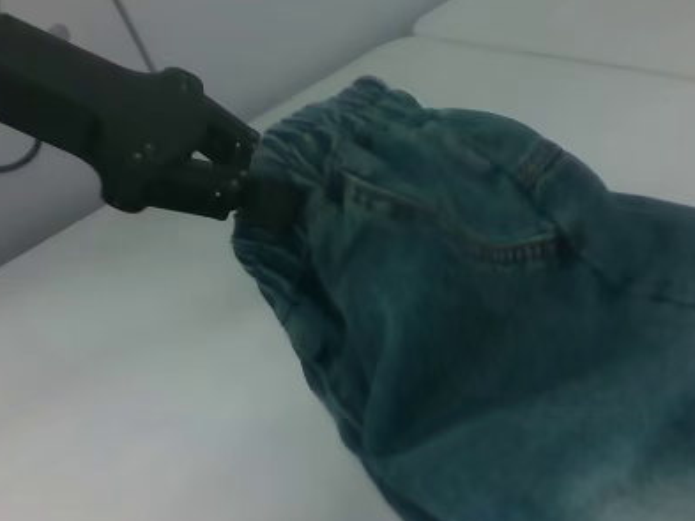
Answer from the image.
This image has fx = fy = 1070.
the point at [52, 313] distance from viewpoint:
68.5 cm
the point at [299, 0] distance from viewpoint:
83.3 cm
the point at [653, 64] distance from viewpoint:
63.8 cm
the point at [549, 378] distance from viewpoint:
41.7 cm
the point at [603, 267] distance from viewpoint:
44.6 cm
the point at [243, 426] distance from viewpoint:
48.8 cm
